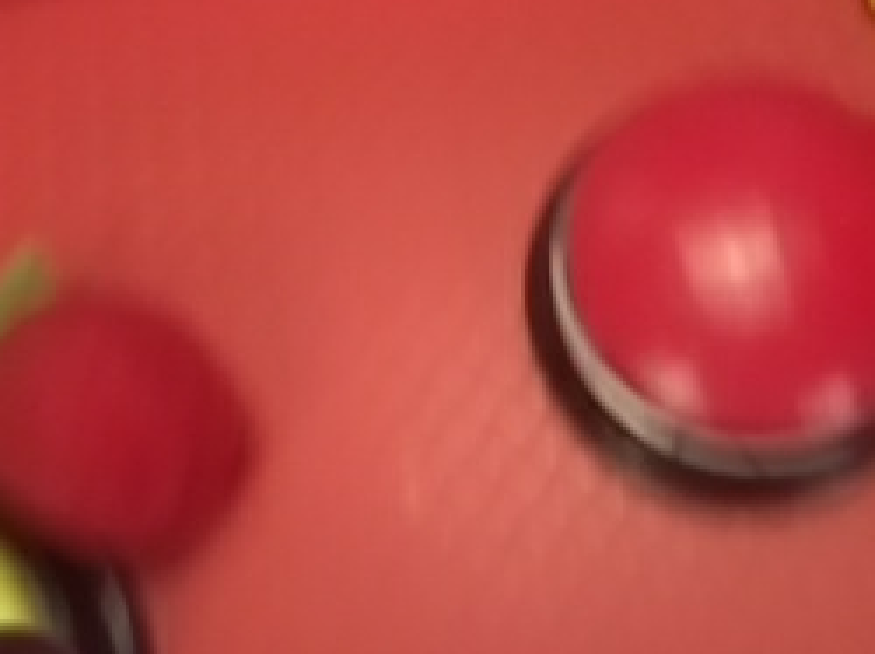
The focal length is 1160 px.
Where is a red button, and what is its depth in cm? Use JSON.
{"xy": [750, 271], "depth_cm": 20.1}
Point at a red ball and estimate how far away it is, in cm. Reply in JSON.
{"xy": [106, 417], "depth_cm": 19.6}
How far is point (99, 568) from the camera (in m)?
0.21
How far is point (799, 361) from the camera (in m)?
0.20
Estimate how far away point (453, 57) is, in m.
0.26
